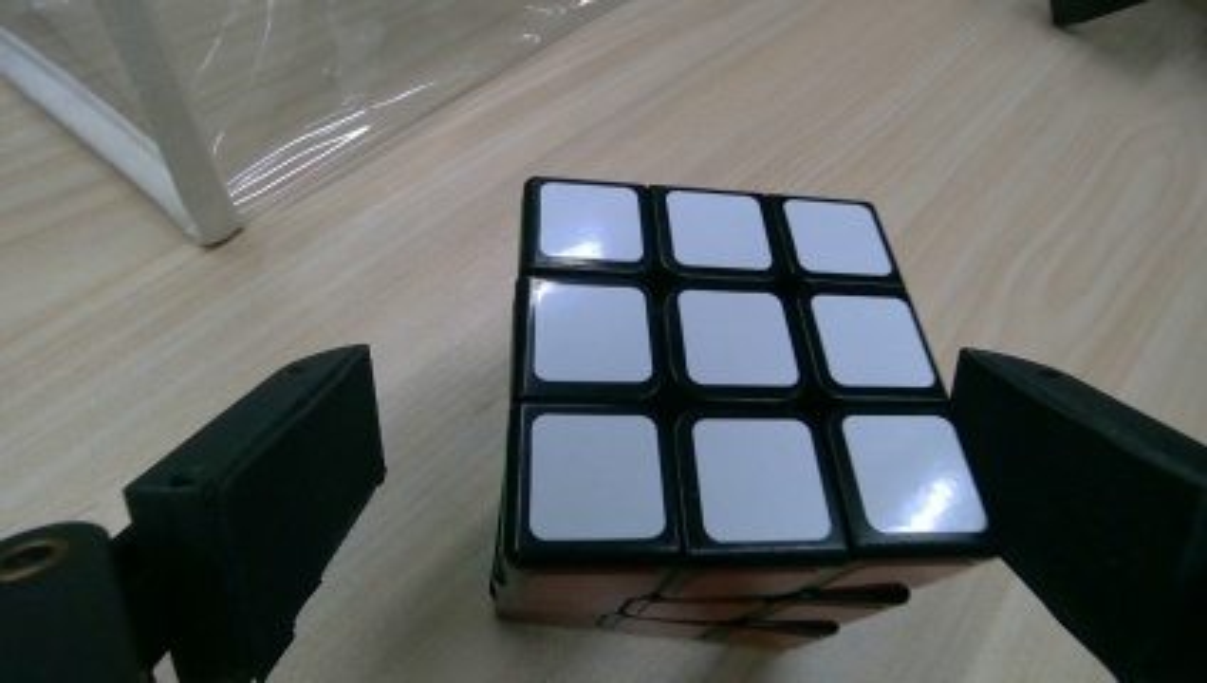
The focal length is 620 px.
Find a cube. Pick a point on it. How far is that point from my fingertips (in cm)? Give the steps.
Where the fingertips would meet: at (656, 382), depth ≈ 11.4 cm
Cube: at (738, 488), depth ≈ 6.7 cm
Ahead = object depth - fingertip depth = 6.7 - 11.4 = -4.7 cm
Right of the fingertips ≈ 0.5 cm
Down from the fingertips ≈ 0.8 cm
Total distance = sqrt(ahead^2 + right^2 + down^2) = sqrt((-4.7)^2 + 0.5^2 + 0.8^2) = 4.8 cm
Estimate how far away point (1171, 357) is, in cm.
16.6
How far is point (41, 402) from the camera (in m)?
0.122
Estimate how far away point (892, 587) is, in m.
0.074
